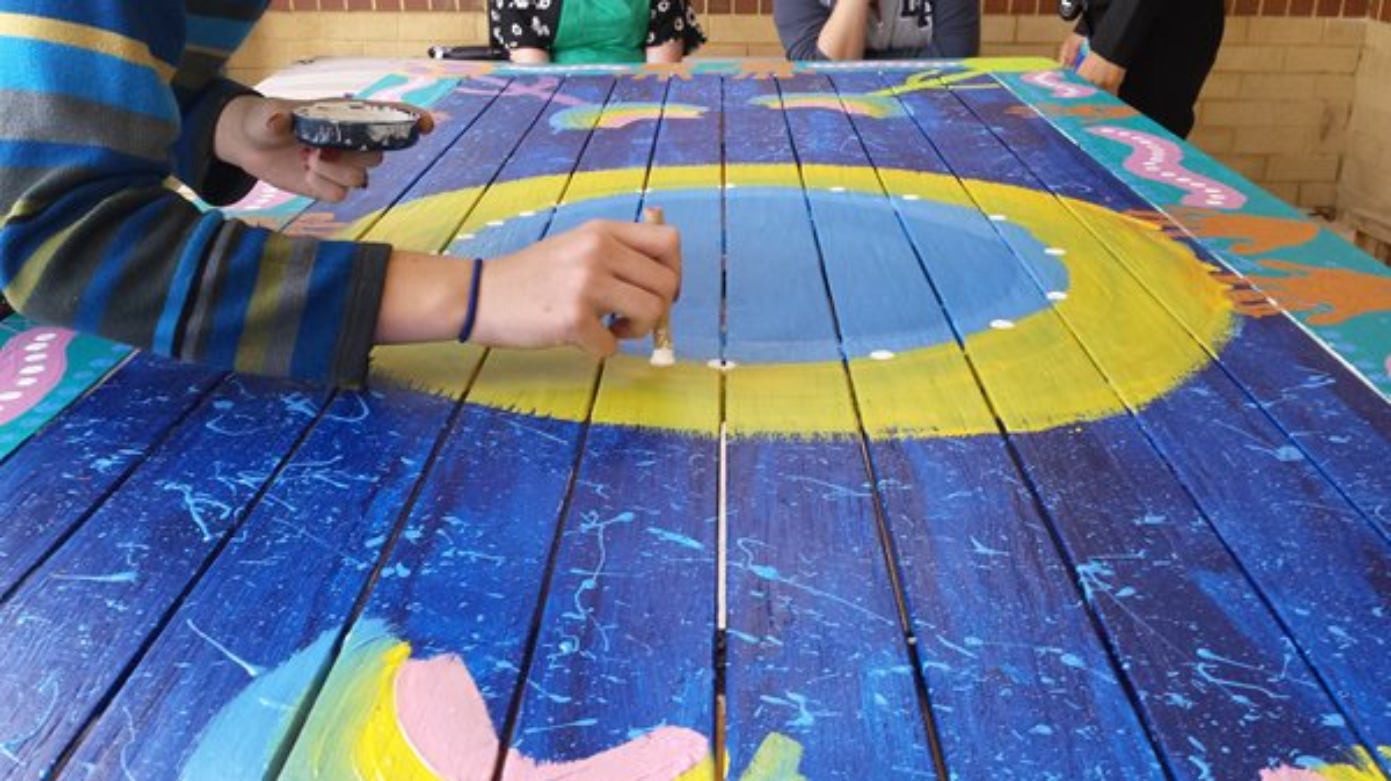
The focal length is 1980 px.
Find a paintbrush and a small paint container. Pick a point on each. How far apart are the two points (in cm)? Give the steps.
Paintbrush: pixel (666, 316), depth ≈ 109.0 cm
Small paint container: pixel (355, 126), depth ≈ 120.3 cm
Gap across the image ≈ 22.5 cm
Depth gap = 120.3 − 109.0 = 11.3 cm
Total distance = √(gap across the image² + depth gap²) = √(22.5² + 11.3²) = 25.2 cm
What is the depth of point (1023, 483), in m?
0.983
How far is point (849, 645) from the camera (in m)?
0.874
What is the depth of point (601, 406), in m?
1.063
